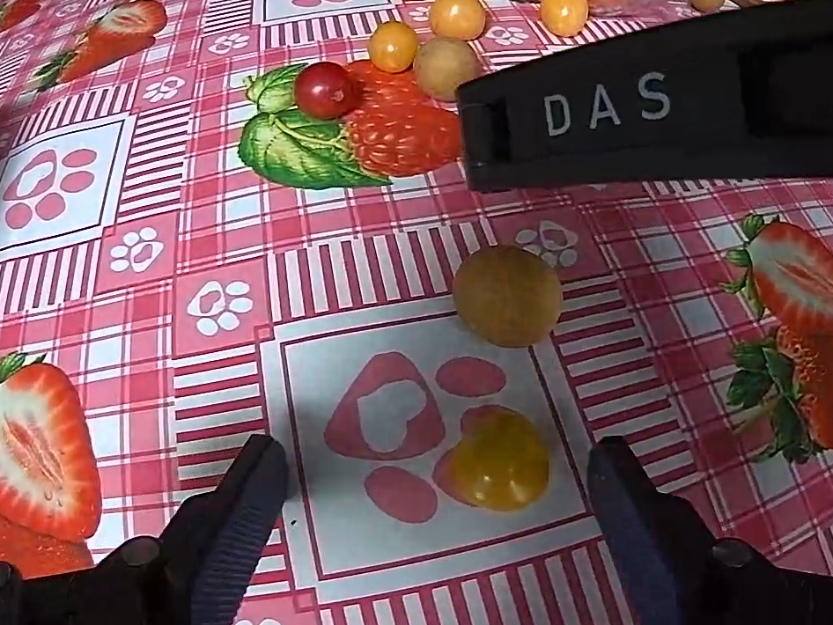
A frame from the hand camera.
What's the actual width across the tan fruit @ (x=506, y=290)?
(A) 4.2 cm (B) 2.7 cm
(B) 2.7 cm
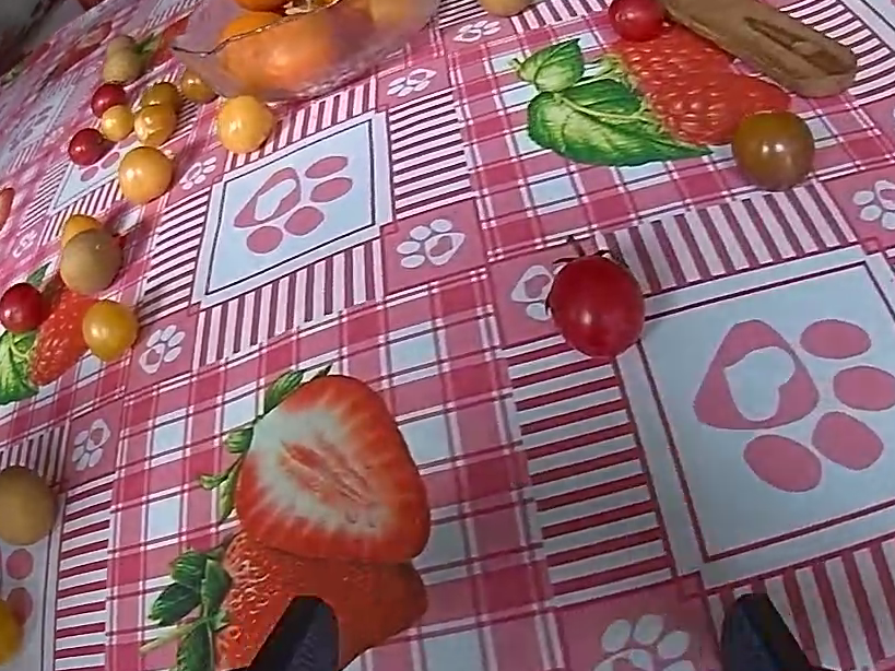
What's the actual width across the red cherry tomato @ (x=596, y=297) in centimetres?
2.0 cm
